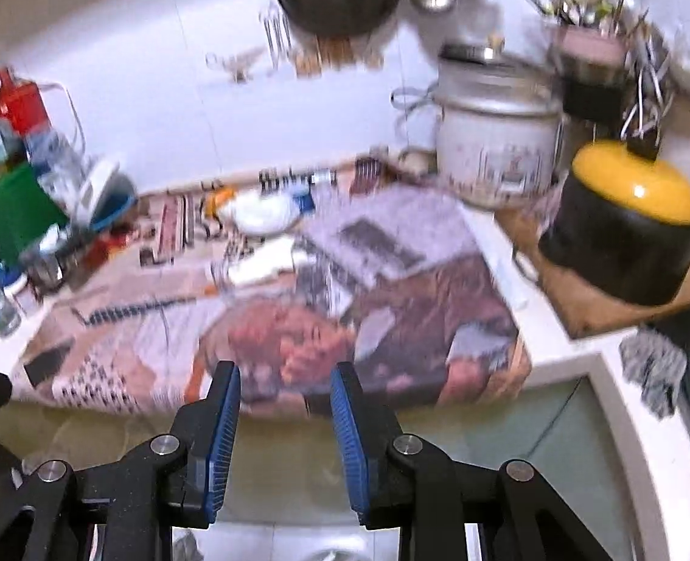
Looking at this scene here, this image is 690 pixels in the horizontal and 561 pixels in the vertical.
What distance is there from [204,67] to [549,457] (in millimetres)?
984

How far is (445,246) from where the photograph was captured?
1.867ft

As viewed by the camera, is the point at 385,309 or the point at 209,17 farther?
the point at 209,17

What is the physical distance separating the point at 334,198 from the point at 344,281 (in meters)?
0.26

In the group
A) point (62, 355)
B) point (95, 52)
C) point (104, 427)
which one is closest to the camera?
point (62, 355)

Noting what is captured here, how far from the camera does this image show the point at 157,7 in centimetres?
53.6

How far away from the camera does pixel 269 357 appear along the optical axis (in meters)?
0.43

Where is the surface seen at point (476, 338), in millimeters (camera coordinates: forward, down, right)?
(422, 68, 158)

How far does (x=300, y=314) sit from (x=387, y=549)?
2.567 feet

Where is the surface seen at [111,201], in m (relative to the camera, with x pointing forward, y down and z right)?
(0.742, -0.191, -0.544)

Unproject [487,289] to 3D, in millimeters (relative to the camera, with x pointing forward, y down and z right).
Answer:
(484, 12, 195)

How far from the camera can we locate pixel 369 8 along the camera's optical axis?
556 mm

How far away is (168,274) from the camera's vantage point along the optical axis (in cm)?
58.0

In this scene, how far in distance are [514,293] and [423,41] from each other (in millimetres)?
529

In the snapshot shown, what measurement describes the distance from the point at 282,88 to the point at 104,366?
2.019 ft

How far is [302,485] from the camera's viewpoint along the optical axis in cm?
63.7

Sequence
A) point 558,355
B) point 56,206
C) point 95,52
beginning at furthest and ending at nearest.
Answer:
point 56,206, point 95,52, point 558,355

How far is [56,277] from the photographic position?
0.54 m

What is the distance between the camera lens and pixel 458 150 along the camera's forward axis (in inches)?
23.49

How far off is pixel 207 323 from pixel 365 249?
0.863 ft

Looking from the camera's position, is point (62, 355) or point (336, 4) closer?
point (62, 355)

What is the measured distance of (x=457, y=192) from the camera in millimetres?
652
